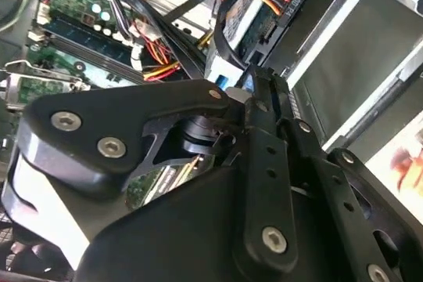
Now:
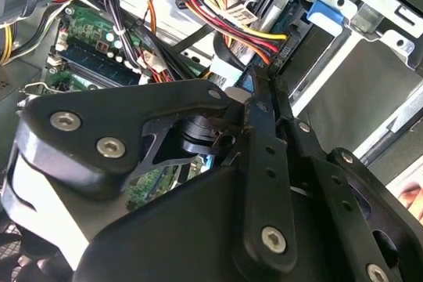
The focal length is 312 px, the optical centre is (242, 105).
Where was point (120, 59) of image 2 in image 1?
[109, 32]
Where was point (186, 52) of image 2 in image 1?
[177, 23]
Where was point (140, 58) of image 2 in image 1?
[132, 26]
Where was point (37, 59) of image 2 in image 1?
[16, 35]
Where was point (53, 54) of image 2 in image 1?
[34, 29]
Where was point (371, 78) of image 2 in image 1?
[370, 37]
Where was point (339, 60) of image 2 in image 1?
[349, 9]
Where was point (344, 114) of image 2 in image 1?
[344, 76]
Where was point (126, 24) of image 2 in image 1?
out of view
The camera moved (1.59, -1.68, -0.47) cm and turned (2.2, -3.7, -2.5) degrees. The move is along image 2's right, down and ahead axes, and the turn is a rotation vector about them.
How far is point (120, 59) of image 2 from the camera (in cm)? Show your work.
Match in image 1: (109, 32)
Lens distortion: small
With the camera's turn undone = (109, 32) rotated by (-2.2, 3.7, 2.5) degrees = (136, 41)
Parallax in y = 41 − 59 = -18 px
Pixels from centre = 41 − 105 = -64 px
Depth = (focal length × move down − pixels from centre × move ahead) ÷ parallax = (312 × (-1.68) − (-64) × (-0.47)) ÷ (-18) = (-524.16 − 30.08) ÷ (-18) = -554.24 ÷ (-18) = 30.8 cm
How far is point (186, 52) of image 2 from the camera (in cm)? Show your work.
Match in image 1: (177, 23)
Lens distortion: small
With the camera's turn undone = (177, 23) rotated by (-2.2, 3.7, 2.5) degrees = (202, 34)
Parallax in y = 34 − 52 = -18 px
Pixels from centre = 34 − 105 = -71 px
Depth = (focal length × move down − pixels from centre × move ahead) ÷ parallax = (312 × (-1.68) − (-71) × (-0.47)) ÷ (-18) = (-524.16 − 33.37) ÷ (-18) = -557.53 ÷ (-18) = 31.0 cm
